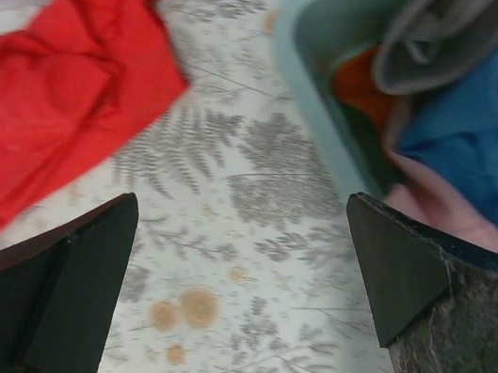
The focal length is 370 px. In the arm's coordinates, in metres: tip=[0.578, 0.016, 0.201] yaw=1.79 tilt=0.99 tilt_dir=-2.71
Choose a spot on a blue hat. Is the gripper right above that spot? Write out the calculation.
Blue hat: pixel (480, 119)
Where the gripper would land: (309, 189)
Error right in the picture ≈ 0.100 m
Error up in the picture ≈ 0.036 m
Picture right, in the arm's axes = (cos(yaw), sin(yaw)) = (cos(1.79), sin(1.79)) = (-0.217, 0.976)
Picture up, in the arm's axes = (-sin(yaw), cos(yaw)) = (-0.976, -0.217)
Move = error right · picture right + error up · picture up = 0.100 · (-0.217, 0.976) + 0.036 · (-0.976, -0.217) = (-0.057, 0.090) m
Target = tip + move = (0.578, 0.016) + (-0.057, 0.090) = (0.521, 0.106) m
Distance to move = √((-0.057)² + 0.090²) = 0.107 m
Lined up (within 0.02 m)? 0.107 ≥ 0.02, so no
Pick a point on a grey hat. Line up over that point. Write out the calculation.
Grey hat: pixel (448, 25)
Where the gripper would land: (309, 189)
Error right in the picture ≈ 0.088 m
Error up in the picture ≈ 0.081 m
Picture right, in the arm's axes = (cos(yaw), sin(yaw)) = (cos(1.79), sin(1.79)) = (-0.217, 0.976)
Picture up, in the arm's axes = (-sin(yaw), cos(yaw)) = (-0.976, -0.217)
Move = error right · picture right + error up · picture up = 0.088 · (-0.217, 0.976) + 0.081 · (-0.976, -0.217) = (-0.098, 0.068) m
Target = tip + move = (0.578, 0.016) + (-0.098, 0.068) = (0.480, 0.084) m
Distance to move = √((-0.098)² + 0.068²) = 0.119 m
Lined up before the move (within 0.02 m)? 0.119 ≥ 0.02, so no
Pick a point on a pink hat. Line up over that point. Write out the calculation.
Pink hat: pixel (429, 203)
Where the gripper would land: (309, 189)
Error right in the picture ≈ 0.083 m
Error up in the picture ≈ -0.006 m
Picture right, in the arm's axes = (cos(yaw), sin(yaw)) = (cos(1.79), sin(1.79)) = (-0.217, 0.976)
Picture up, in the arm's axes = (-sin(yaw), cos(yaw)) = (-0.976, -0.217)
Move = error right · picture right + error up · picture up = 0.083 · (-0.217, 0.976) + (-0.006) · (-0.976, -0.217) = (-0.012, 0.082) m
Target = tip + move = (0.578, 0.016) + (-0.012, 0.082) = (0.566, 0.098) m
Distance to move = √((-0.012)² + 0.082²) = 0.083 m
Lined up before the move (within 0.02 m)? 0.083 ≥ 0.02, so no
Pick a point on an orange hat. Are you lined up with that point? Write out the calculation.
Orange hat: pixel (354, 89)
Where the gripper would land: (309, 189)
Error right in the picture ≈ 0.041 m
Error up in the picture ≈ 0.076 m
Picture right, in the arm's axes = (cos(yaw), sin(yaw)) = (cos(1.79), sin(1.79)) = (-0.217, 0.976)
Picture up, in the arm's axes = (-sin(yaw), cos(yaw)) = (-0.976, -0.217)
Move = error right · picture right + error up · picture up = 0.041 · (-0.217, 0.976) + 0.076 · (-0.976, -0.217) = (-0.083, 0.024) m
Target = tip + move = (0.578, 0.016) + (-0.083, 0.024) = (0.495, 0.040) m
Distance to move = √((-0.083)² + 0.024²) = 0.086 m
Lined up (within 0.02 m)? 0.086 ≥ 0.02, so no
